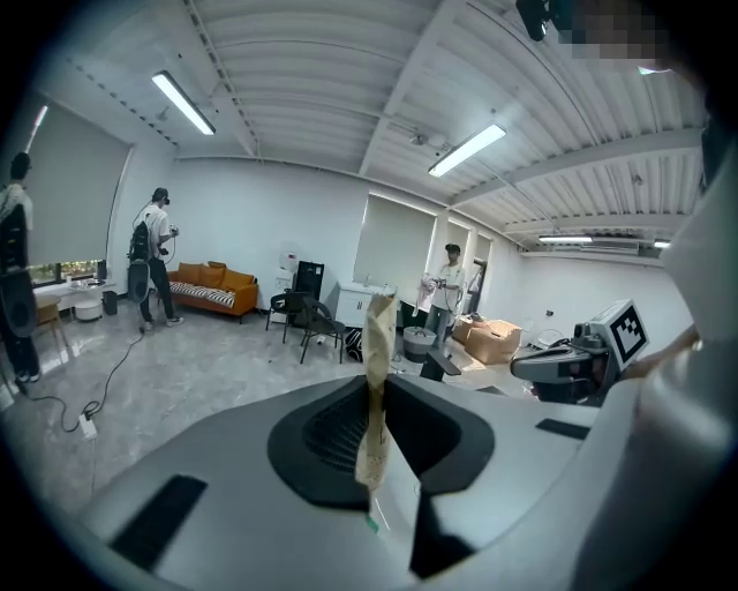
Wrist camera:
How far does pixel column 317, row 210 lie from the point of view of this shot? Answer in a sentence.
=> Relative to the camera, pixel column 317, row 210 sits at a depth of 270.8 centimeters.
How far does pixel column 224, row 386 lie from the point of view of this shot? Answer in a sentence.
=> Relative to the camera, pixel column 224, row 386 sits at a depth of 105.2 centimeters.
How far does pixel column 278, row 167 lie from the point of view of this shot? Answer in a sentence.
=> Relative to the camera, pixel column 278, row 167 sits at a depth of 238.5 centimeters.
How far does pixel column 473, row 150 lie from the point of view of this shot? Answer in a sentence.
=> Relative to the camera, pixel column 473, row 150 sits at a depth of 133.2 centimeters.
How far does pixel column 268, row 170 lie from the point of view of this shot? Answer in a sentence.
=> Relative to the camera, pixel column 268, row 170 sits at a depth of 234.3 centimeters.
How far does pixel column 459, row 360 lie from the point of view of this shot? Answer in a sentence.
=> Relative to the camera, pixel column 459, row 360 sits at a depth of 243.8 centimeters.
